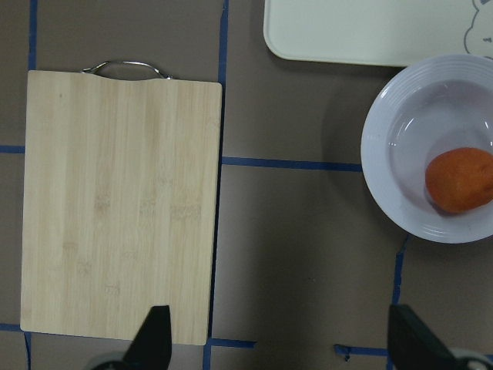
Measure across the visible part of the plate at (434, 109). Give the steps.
Actual size ≈ 21.3 cm
Edges: (426, 58), (426, 239)
Apparent size = 239 - 58 = 181 px
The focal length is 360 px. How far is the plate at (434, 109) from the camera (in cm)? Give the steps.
Distance = focal length * actual size / apparent size = 360 * 21.3 / 181 = 42.4 cm
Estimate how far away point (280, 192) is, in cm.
45.5
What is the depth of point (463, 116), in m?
0.448
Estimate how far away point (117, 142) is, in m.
0.436
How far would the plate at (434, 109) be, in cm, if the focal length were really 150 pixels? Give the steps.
Distance = focal length * actual size / apparent size = 150 * 21.3 / 181 = 17.7 cm
